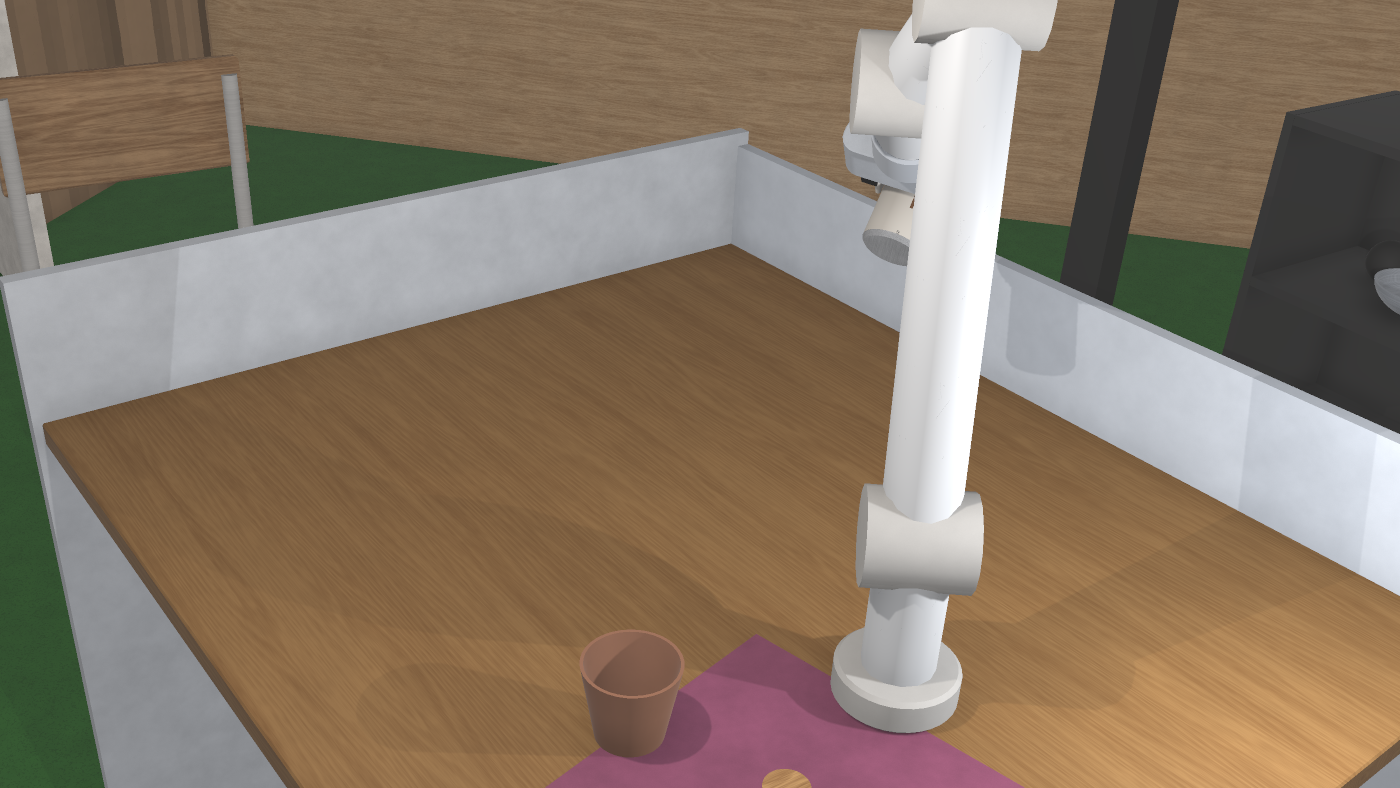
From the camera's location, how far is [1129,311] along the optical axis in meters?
3.772

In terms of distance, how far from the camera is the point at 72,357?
1580 mm

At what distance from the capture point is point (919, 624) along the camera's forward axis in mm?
1183

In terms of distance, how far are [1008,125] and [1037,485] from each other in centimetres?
63.4

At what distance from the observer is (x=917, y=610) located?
1.175m

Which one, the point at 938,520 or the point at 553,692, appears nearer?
the point at 938,520

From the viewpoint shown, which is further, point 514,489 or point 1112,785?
point 514,489

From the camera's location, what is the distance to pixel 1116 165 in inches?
116.58

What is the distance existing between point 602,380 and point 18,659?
1.240m

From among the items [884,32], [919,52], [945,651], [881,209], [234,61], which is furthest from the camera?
[234,61]

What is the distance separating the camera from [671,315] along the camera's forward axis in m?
1.932

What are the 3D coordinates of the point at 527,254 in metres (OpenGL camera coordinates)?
(-0.241, 0.195, -1.929)

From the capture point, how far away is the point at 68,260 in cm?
369.1

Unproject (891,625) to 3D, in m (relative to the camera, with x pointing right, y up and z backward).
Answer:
(0.165, -0.199, -1.189)

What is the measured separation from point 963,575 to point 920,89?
15.83 inches

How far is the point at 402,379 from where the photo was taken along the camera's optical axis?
5.670 ft

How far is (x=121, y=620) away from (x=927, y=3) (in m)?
1.309
